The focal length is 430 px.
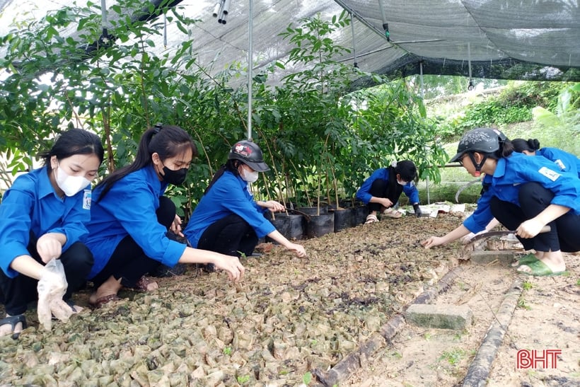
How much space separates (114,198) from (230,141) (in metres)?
1.69

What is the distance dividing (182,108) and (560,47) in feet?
12.2

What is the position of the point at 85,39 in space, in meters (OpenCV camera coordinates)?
(-1.19, -0.89, 2.50)

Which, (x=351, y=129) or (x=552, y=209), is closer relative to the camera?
(x=552, y=209)

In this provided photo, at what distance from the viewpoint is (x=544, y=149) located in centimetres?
306

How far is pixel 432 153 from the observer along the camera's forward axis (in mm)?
5445

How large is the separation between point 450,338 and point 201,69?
234cm

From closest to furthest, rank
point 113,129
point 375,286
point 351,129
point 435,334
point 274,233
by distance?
point 435,334, point 375,286, point 274,233, point 113,129, point 351,129

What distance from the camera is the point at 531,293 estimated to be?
2.15 metres

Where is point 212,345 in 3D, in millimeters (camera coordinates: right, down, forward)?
(-284, 558, 1577)

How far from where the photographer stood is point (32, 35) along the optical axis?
2334 millimetres

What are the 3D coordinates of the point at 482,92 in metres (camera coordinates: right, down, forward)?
(7.38, -3.87, 16.45)

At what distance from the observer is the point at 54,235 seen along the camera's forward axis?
1.84m

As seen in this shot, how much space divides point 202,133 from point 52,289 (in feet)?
7.31

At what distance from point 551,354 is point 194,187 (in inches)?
107

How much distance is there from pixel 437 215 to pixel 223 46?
127 inches

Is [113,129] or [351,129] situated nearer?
[113,129]

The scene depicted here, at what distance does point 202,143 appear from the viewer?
3.58m

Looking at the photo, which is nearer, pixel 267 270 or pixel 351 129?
pixel 267 270

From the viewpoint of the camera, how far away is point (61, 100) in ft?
8.34

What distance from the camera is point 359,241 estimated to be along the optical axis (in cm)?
372

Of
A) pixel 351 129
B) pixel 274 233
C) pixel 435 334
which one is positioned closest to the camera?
pixel 435 334

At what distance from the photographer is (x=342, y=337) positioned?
159cm
